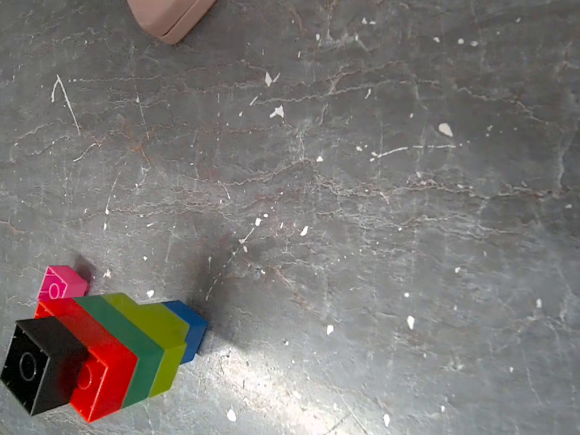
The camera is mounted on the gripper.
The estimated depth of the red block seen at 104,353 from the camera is 0.20 metres.
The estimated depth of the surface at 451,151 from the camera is 0.22 metres.
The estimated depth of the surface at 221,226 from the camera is 0.29 metres.
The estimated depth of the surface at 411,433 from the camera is 0.21 metres.
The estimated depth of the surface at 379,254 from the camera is 0.23 metres.
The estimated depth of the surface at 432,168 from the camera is 0.22 metres.
